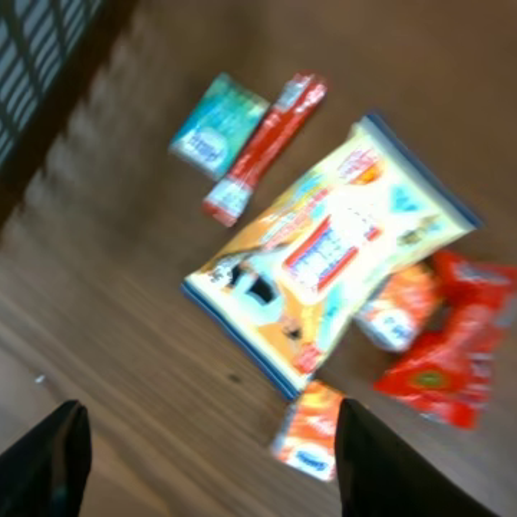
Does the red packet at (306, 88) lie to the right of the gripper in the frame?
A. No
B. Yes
B. Yes

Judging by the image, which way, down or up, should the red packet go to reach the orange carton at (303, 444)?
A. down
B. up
A. down

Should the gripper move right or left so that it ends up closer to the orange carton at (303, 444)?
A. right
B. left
A. right

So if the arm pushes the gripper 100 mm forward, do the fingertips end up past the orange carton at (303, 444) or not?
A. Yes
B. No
B. No

